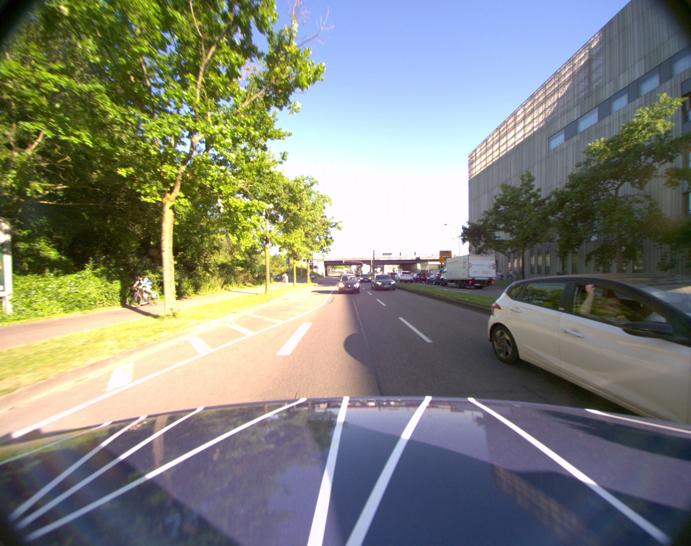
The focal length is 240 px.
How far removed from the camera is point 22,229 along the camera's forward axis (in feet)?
35.5

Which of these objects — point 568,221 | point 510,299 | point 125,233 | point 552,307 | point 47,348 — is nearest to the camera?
point 552,307

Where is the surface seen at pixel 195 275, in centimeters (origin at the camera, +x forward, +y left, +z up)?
(1859, 1162, 3)

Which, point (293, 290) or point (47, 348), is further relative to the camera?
point (293, 290)

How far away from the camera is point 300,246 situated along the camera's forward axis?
82.8 ft

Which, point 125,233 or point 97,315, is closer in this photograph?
point 97,315

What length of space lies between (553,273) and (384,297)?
2922 centimetres

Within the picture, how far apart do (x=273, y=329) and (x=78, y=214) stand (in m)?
13.3

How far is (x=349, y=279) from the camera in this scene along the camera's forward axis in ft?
68.3

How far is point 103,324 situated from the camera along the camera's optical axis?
8.30m

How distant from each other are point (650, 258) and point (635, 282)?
2367 mm

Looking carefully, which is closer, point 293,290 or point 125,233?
point 125,233

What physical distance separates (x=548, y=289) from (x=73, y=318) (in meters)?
14.4

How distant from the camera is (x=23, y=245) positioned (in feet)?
36.1

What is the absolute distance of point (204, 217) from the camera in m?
12.1

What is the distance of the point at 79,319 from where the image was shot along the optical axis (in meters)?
9.04

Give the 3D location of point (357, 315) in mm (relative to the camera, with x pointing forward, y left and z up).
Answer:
(9569, -439, -1560)

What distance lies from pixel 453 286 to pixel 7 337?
2707 centimetres

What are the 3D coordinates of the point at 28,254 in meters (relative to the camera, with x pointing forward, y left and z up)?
(11.16, 14.65, 0.98)

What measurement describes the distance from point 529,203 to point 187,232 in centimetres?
3113

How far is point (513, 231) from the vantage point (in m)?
28.4

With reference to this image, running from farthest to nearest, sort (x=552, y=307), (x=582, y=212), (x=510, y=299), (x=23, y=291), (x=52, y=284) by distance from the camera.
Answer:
(x=582, y=212)
(x=52, y=284)
(x=23, y=291)
(x=510, y=299)
(x=552, y=307)

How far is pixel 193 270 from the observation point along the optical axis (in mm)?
19256
